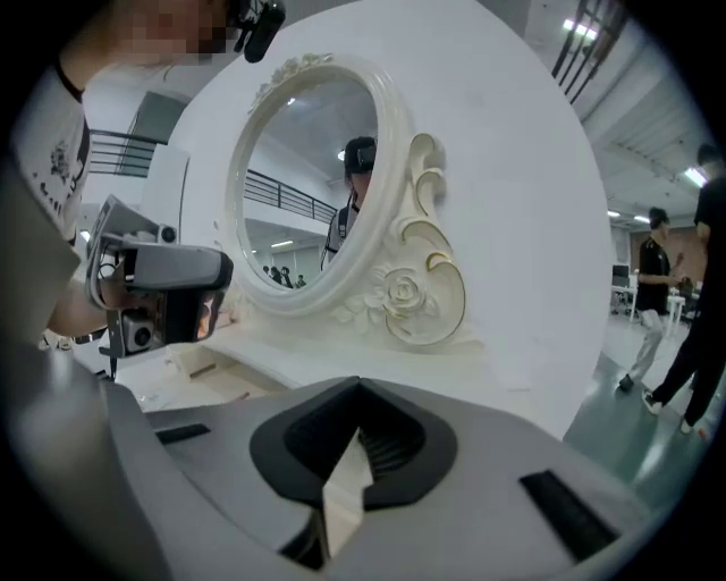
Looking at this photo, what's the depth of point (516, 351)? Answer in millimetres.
Approximately 181 millimetres
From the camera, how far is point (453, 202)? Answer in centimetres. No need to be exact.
Approximately 19 centimetres
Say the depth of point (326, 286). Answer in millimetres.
Approximately 273 millimetres
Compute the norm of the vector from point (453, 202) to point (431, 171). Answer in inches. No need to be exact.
Approximately 2 inches
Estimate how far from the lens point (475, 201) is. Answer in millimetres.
Approximately 183 millimetres
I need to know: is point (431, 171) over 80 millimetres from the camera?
Yes
